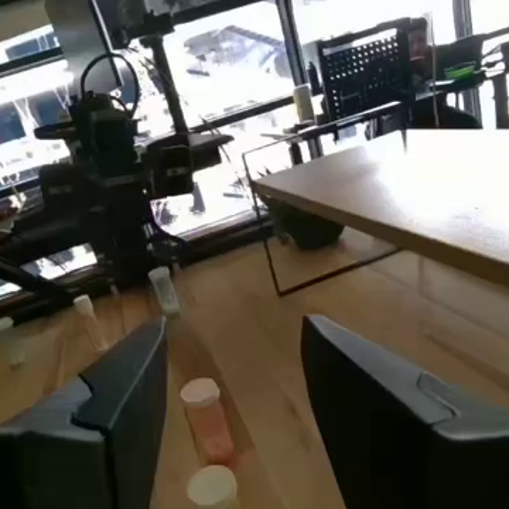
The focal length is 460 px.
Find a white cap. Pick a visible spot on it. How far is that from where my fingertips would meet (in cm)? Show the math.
Where the fingertips would meet: at (243, 334), depth ≈ 10.9 cm
White cap: at (212, 482), depth ≈ 24.3 cm
Ahead = object depth − fingertip depth = 24.3 − 10.9 = 13.4 cm
Right of the fingertips ≈ -0.3 cm
Down from the fingertips ≈ 10.2 cm
Straight-line distance = √(ahead² + right² + down²) = √(13.4² + (-0.3)² + 10.2²) = 16.8 cm
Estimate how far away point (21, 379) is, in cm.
55.6
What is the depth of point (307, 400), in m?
0.38
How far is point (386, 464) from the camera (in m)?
0.07
